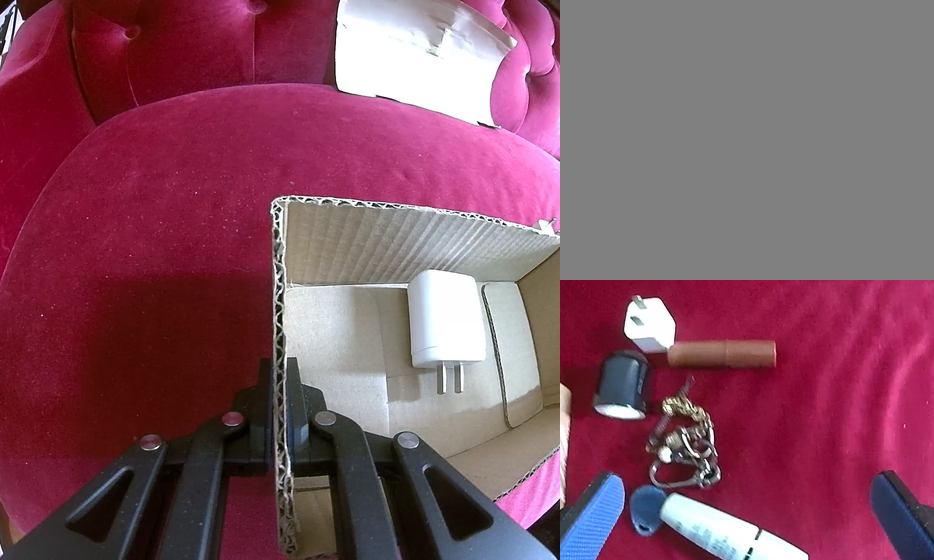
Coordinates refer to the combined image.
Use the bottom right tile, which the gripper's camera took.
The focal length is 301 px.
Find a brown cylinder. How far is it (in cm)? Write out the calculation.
Location: (723, 354)
Opposite edges: (666, 354), (776, 354)
Apparent span = 776 - 666 = 110 px
Actual span ≈ 7.3 cm
Depth = focal length * actual span / apparent span = 301 * 7.3 / 110 = 20.0 cm
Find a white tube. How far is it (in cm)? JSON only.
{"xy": [735, 537], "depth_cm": 14.7}
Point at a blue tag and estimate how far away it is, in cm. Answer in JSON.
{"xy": [646, 510], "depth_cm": 16.8}
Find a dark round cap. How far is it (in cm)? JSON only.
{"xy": [623, 385], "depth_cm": 17.3}
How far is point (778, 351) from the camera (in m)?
0.21
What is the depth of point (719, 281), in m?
0.23
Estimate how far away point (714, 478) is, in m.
0.17
